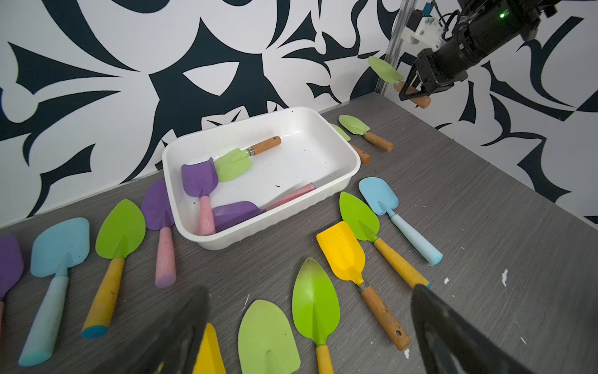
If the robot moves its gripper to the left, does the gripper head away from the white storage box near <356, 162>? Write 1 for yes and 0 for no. 1
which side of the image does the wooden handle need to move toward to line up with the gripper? right
